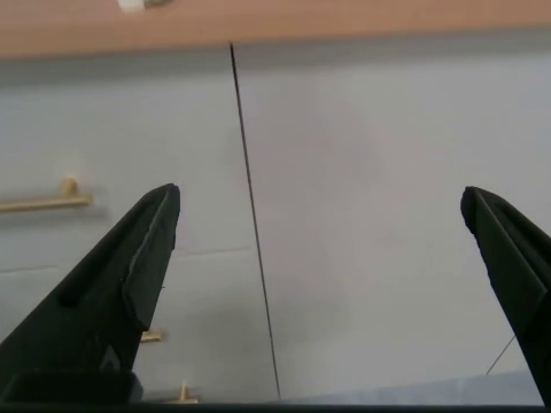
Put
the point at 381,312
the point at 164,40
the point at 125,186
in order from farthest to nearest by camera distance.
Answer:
the point at 381,312
the point at 125,186
the point at 164,40

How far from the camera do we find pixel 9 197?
0.347 metres

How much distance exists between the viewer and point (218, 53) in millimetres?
268

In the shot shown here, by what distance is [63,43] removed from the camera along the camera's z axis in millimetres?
247

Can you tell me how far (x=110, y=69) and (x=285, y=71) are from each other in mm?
123

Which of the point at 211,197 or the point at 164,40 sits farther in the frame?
the point at 211,197

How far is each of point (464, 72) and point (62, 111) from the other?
31.1 centimetres

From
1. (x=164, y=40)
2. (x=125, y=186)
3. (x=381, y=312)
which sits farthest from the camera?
(x=381, y=312)

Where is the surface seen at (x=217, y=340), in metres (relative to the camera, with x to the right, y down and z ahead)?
(-0.087, 0.205, 0.582)

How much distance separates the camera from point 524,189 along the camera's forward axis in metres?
0.398

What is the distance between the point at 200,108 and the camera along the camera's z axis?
29.8 cm

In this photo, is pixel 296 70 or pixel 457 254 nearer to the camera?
pixel 296 70

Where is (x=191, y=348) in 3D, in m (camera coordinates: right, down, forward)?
(-0.130, 0.220, 0.592)

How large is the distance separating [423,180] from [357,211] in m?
0.074

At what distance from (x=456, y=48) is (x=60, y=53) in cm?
27.8

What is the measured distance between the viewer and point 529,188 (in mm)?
397

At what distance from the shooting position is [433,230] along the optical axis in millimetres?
434

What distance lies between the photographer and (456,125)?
326 millimetres

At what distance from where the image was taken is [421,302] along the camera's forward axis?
560 millimetres

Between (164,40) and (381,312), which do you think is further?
(381,312)

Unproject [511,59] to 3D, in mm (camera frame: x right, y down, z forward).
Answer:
(186, -116, 283)

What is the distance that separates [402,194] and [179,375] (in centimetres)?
52.1

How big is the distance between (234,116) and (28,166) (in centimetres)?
17.9
